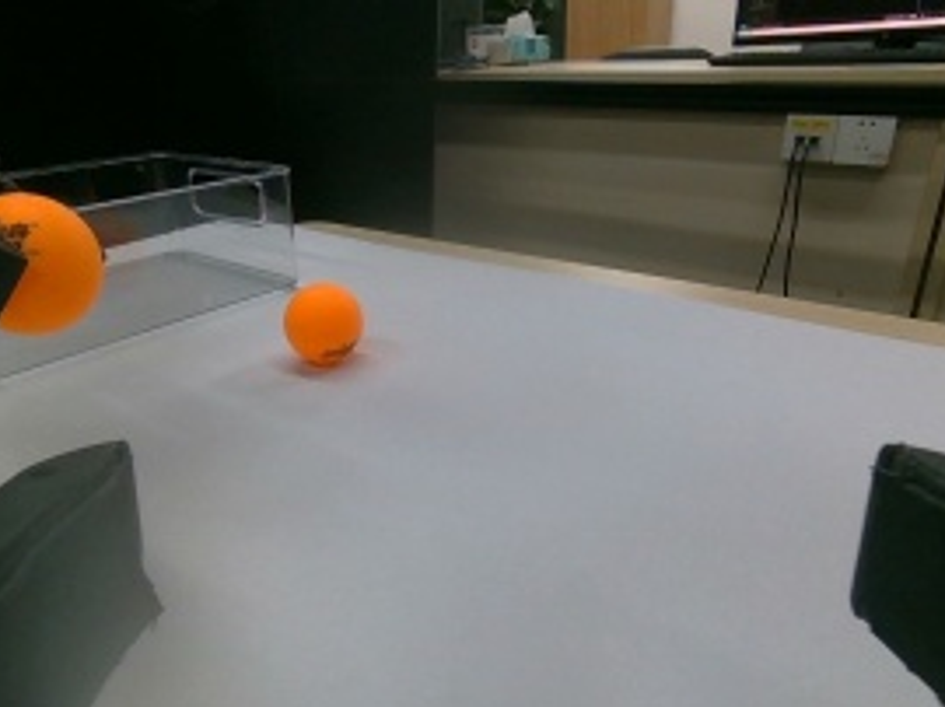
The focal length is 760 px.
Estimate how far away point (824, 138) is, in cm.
128.3
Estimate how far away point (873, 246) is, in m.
1.32
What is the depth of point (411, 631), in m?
0.21
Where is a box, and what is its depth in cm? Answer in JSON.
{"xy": [187, 215], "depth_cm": 42.2}
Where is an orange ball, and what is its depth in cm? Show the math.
Location: (57, 288)
Endpoints: (26, 195), (60, 327)
Size in the image = sqrt((60 - 26)^2 + (327 - 195)^2) = 136 px
True size: about 3.7 cm
Distance from the camera = focal length * true size / size in the image = 760 * 3.7 / 136 = 20.7 cm
